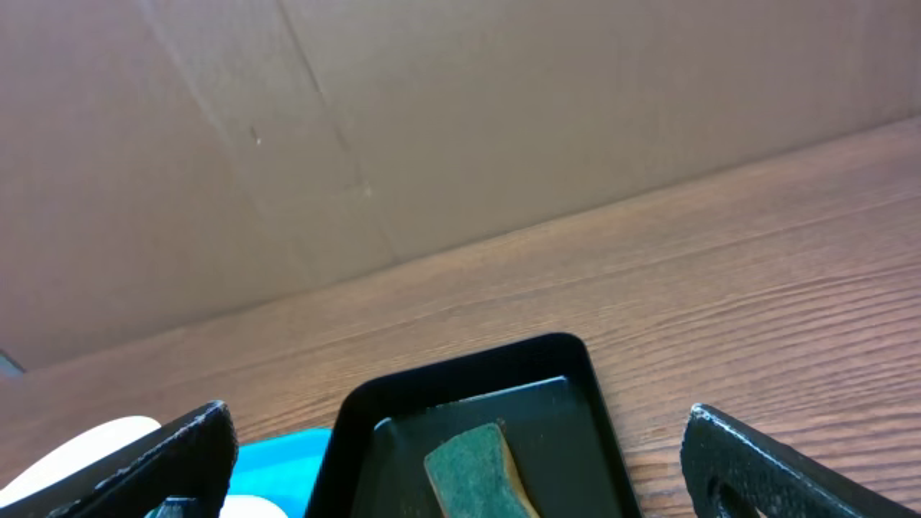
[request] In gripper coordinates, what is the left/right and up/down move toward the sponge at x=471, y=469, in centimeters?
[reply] 0.8 cm right, 15.5 cm down
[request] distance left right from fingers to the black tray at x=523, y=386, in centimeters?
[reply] 5.0 cm right
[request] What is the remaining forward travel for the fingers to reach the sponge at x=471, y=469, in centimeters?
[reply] Approximately 12.4 cm
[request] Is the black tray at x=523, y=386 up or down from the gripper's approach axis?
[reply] Down
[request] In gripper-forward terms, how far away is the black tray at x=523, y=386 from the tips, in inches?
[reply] Approximately 8.4 in
